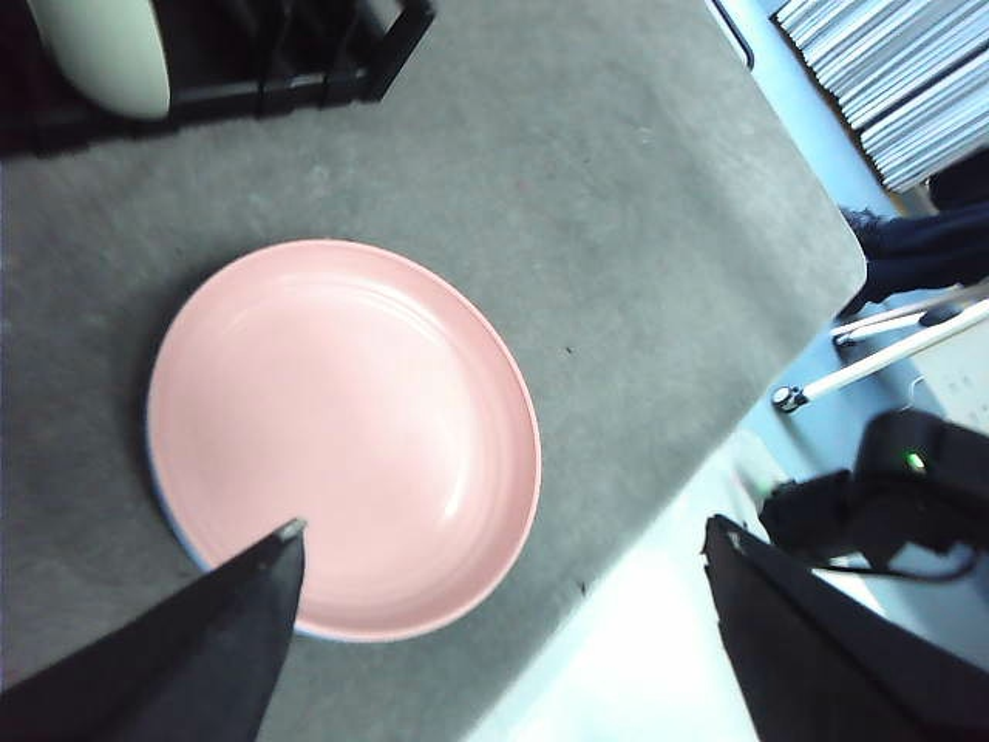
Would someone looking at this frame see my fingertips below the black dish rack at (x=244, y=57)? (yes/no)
Yes
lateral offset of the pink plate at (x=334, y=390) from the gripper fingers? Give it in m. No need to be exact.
0.09 meters to the left
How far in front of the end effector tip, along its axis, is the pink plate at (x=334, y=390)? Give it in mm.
About 239 millimeters
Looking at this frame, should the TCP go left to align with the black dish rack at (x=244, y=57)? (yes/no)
Yes
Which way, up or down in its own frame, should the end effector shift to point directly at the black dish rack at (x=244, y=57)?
Up
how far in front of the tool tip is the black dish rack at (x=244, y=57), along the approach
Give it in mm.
About 337 millimeters
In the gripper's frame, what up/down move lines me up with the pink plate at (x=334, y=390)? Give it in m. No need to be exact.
0.07 meters down
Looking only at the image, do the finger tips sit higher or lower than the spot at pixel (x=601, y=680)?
Higher
